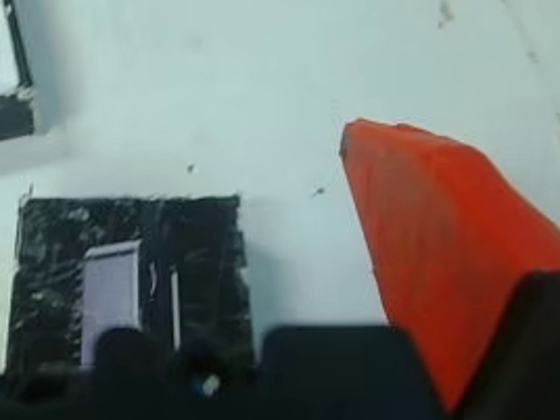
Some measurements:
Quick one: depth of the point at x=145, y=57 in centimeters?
About 19.6 cm from the camera.
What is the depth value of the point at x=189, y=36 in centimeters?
The camera is 20.2 cm from the point at x=189, y=36.
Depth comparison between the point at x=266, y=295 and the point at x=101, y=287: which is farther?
The point at x=266, y=295 is more distant.
